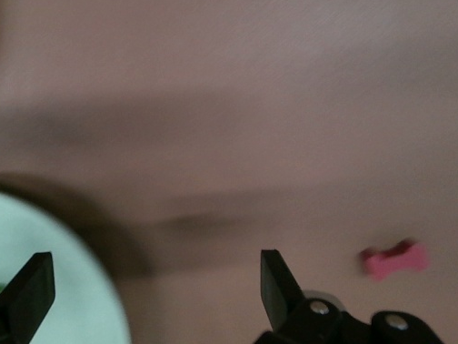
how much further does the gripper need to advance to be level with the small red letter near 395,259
3.8 cm ahead.
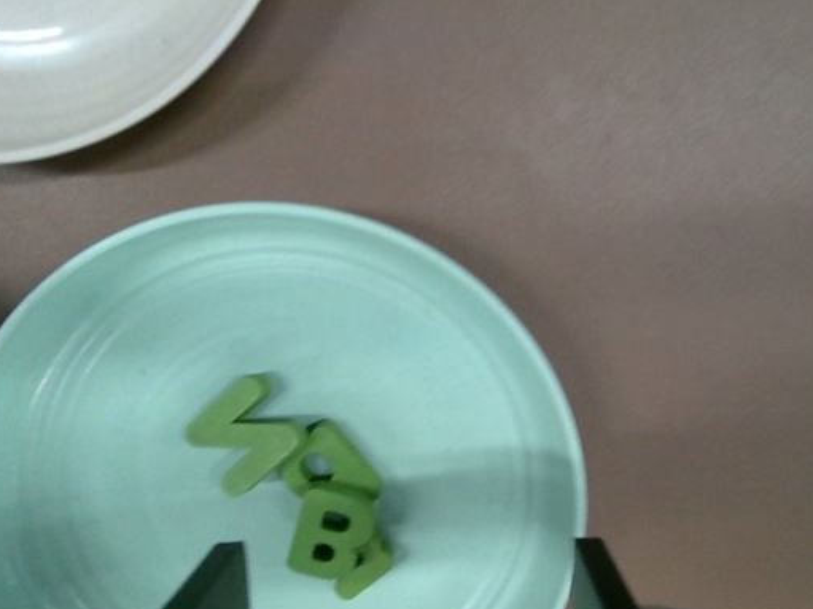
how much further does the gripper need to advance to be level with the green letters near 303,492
4.4 cm ahead.
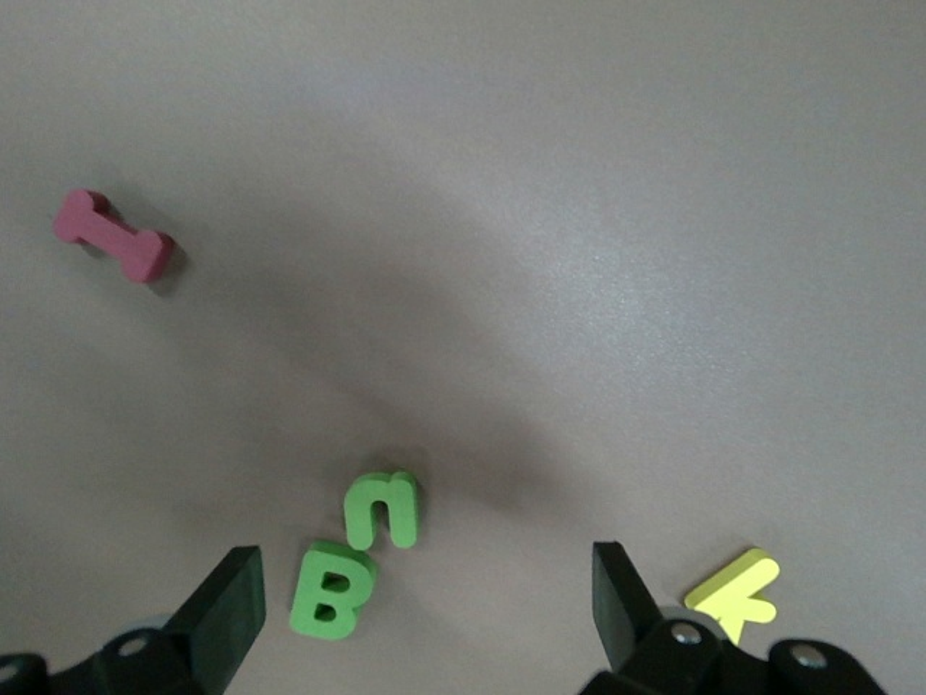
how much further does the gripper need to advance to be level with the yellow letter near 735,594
1.9 cm ahead.
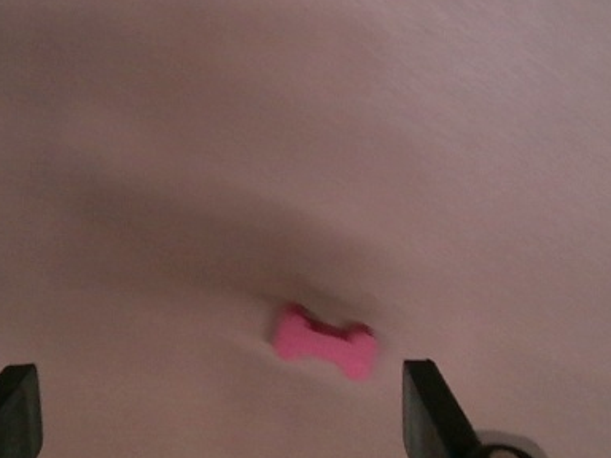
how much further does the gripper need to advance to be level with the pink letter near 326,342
3.8 cm ahead.
